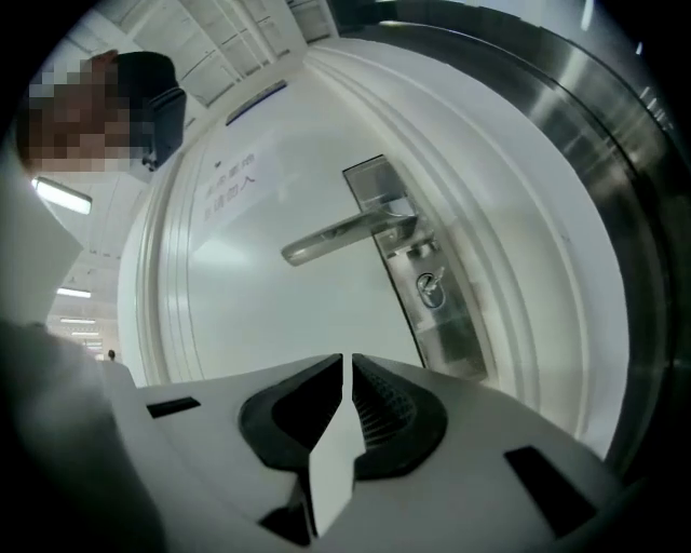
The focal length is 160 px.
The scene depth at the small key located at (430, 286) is six inches.
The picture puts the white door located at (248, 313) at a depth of nine inches.
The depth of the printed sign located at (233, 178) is twelve inches.
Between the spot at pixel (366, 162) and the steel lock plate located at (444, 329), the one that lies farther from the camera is the spot at pixel (366, 162).
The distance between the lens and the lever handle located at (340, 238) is six inches.
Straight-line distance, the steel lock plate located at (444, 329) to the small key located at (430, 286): two inches.
